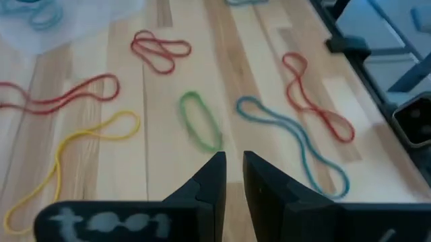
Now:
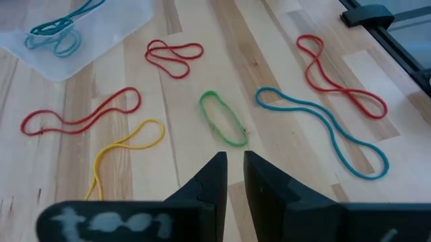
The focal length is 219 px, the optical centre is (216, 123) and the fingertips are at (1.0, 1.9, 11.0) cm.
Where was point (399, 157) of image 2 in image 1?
[359, 181]
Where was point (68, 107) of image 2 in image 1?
[36, 84]
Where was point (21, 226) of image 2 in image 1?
out of view
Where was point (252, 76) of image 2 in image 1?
[236, 84]
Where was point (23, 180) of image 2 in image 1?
out of view
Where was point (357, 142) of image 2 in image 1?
[325, 162]
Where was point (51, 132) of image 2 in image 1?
[12, 108]
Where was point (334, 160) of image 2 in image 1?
[301, 176]
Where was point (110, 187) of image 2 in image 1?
[71, 176]
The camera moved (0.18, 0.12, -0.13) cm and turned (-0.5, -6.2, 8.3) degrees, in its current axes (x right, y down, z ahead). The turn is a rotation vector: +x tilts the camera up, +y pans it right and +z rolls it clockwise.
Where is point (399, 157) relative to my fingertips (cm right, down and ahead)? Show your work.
In image 1: (359, 181)
Lens distortion: small
With the camera's turn undone = (359, 181) rotated by (0.5, 6.2, -8.3) degrees = (403, 159)
Parallax in x = 403 − 399 = 4 px, too small to triangulate
Estimated depth ≈ 20.1 cm
Right of the camera ≈ 17.0 cm
Down from the camera ≈ 3.2 cm
Offset = (right, down, depth) − fingertips = (17.0, 3.2, 20.1) − (1.0, 1.9, 11.0) = (16.0, 1.3, 9.1) cm
Is that point where the fingertips would close? no
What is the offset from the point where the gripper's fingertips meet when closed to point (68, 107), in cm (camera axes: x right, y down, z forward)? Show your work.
In image 1: (36, 84)
Lens distortion: small
With the camera's turn undone = (36, 84) rotated by (0.5, 6.2, -8.3) degrees = (69, 108)
Parallax in x = 69 − 68 = 1 px, too small to triangulate
Estimated depth ≈ 26.4 cm
Right of the camera ≈ -18.1 cm
Down from the camera ≈ -2.0 cm
Offset = (right, down, depth) − fingertips = (-18.1, -2.0, 26.4) − (1.0, 1.9, 11.0) = (-19.1, -3.9, 15.4) cm
Is that point where the fingertips would close? no
